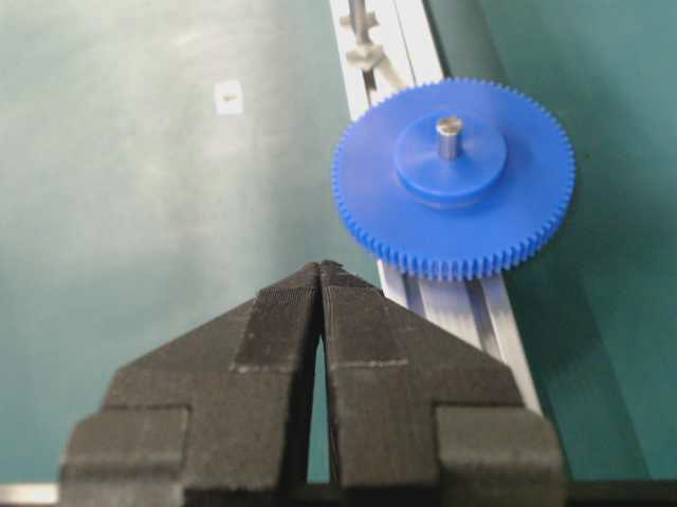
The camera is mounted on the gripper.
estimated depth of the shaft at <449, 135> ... 31.9 cm
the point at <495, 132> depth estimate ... 33.5 cm
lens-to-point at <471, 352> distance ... 9.8 cm
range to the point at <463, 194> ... 31.9 cm
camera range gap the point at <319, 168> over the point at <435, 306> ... 7.6 cm
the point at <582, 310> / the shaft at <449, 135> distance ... 11.3 cm
